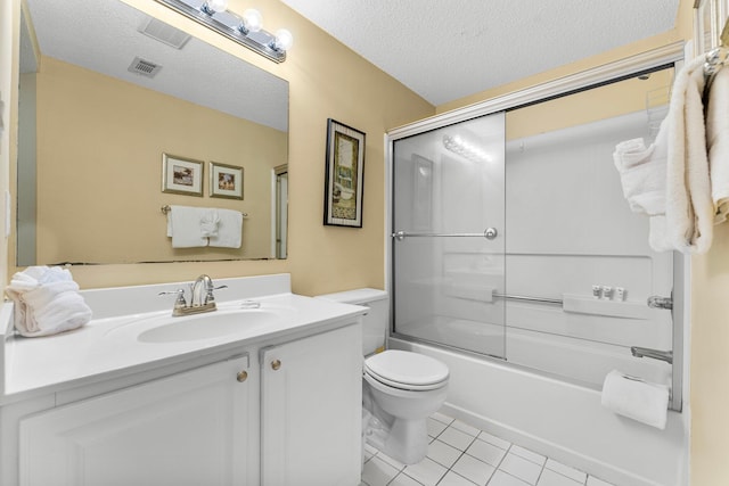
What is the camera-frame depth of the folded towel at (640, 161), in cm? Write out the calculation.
Opposite edges: (664, 118), (664, 214)
Physical size parallel to the image plane ≈ 27.1 cm
Apparent size = 214 - 118 = 96 px
Focal length ≈ 310 px
Depth = focal length · physical size / apparent size = 310 · 27.1 / 96 = 87.5 cm
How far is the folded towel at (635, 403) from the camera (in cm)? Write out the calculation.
Opposite edges: (602, 388), (668, 409)
Physical size parallel to the image plane ≈ 28.5 cm
Apparent size = √((668 - 602)² + (409 - 388)²) = 69 px
Depth = focal length · physical size / apparent size = 310 · 28.5 / 69 = 128.0 cm
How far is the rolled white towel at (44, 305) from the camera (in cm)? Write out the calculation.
Opposite edges: (13, 312), (92, 312)
Physical size parallel to the image plane ≈ 22.0 cm
Apparent size = 92 - 13 = 79 px
Depth = focal length · physical size / apparent size = 310 · 22.0 / 79 = 86.3 cm
